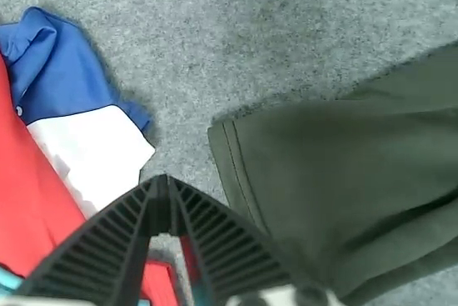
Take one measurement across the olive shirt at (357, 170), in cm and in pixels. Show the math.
Physical size ≈ 13.4 cm
Edge pixels: (335, 100), (396, 287)
Size in pixels = √((396 − 335)² + (287 − 100)²) = 197 px
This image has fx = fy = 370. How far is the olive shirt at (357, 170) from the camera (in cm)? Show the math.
Depth = focal length × physical size ÷ size in pixels = 370 × 13.4 ÷ 197 = 25.2 cm
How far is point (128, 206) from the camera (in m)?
0.112
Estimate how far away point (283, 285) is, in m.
0.081
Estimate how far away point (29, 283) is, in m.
0.081
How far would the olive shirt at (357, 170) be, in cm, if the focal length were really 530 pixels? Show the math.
Depth = focal length × physical size ÷ size in pixels = 530 × 13.4 ÷ 197 = 36.1 cm
